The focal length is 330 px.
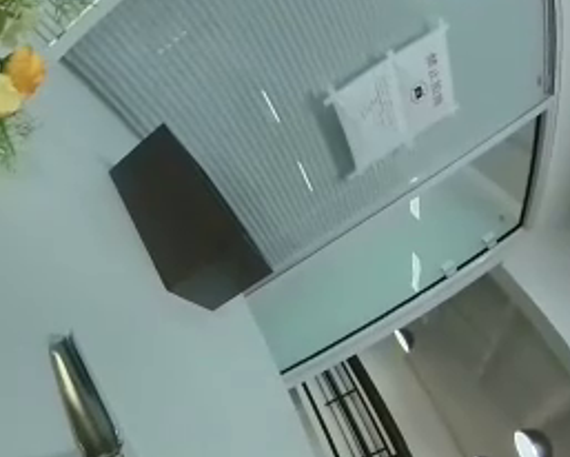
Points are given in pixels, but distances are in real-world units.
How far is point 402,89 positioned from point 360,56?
19.7 cm

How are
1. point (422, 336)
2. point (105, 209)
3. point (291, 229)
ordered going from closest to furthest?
1. point (105, 209)
2. point (291, 229)
3. point (422, 336)

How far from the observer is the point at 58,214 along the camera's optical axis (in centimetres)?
22.1

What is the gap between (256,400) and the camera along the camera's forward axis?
1.233ft

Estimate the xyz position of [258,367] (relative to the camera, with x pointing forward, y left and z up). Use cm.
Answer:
(48.6, 3.2, -20.7)

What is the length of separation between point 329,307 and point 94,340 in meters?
1.814

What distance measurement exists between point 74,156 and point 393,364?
6.095 m

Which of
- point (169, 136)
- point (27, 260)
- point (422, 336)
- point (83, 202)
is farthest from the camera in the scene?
point (422, 336)

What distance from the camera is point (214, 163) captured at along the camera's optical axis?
3.332 ft

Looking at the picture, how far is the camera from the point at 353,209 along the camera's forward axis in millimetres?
1412

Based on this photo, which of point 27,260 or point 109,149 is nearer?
point 27,260

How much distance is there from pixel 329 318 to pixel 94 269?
1874 mm

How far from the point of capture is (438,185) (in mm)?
1641

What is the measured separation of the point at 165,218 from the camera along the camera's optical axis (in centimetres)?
36.1

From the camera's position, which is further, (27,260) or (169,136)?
(169,136)

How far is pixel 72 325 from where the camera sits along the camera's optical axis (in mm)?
154

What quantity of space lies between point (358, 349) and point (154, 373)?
2.169 meters

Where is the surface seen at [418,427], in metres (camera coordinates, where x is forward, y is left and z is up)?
(5.017, -2.366, -2.984)

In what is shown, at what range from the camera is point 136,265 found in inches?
11.76

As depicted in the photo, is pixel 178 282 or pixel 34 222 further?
pixel 178 282

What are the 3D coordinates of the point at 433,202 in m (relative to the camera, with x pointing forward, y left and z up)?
(1.719, -0.710, 0.139)

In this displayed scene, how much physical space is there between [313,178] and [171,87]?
0.570m

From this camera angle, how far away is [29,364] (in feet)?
0.354
